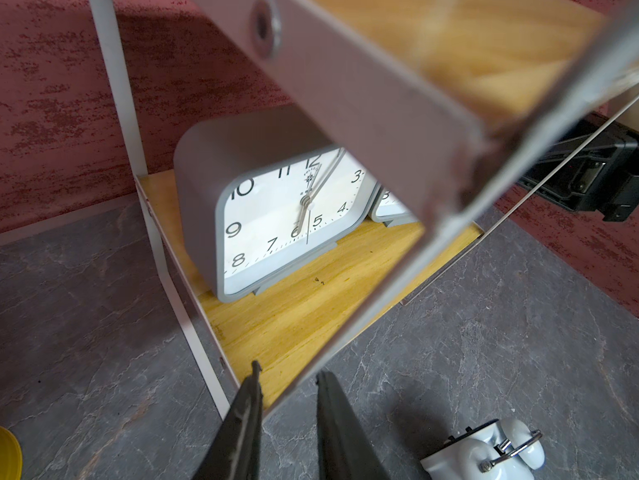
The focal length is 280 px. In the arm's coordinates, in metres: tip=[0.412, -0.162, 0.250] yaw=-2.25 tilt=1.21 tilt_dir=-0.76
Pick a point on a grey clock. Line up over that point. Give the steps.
Grey clock: pixel (277, 194)
Going straight down, the gripper lands at: (236, 458)
Error right in the picture ~ -0.007 m (as if seen from straight overhead; perspective puts the point's pixel right of the landing spot)
Error up in the picture ~ 0.092 m
Picture right, in the arm's axes = (cos(yaw), sin(yaw)) = (cos(-2.25), sin(-2.25)) = (-0.628, -0.778)
Picture up, in the arm's axes = (-sin(yaw), cos(yaw)) = (0.778, -0.628)
Move = error right * picture right + error up * picture up = -0.007 * (-0.628, -0.778) + 0.092 * (0.778, -0.628) = (0.076, -0.052) m
Target = tip + move = (0.412, -0.162) + (0.076, -0.052) = (0.488, -0.214) m
Length of the move = sqrt(0.076**2 + (-0.052)**2) = 0.092 m
Already lined up (within 0.02 m)? 0.092 >= 0.02, so no
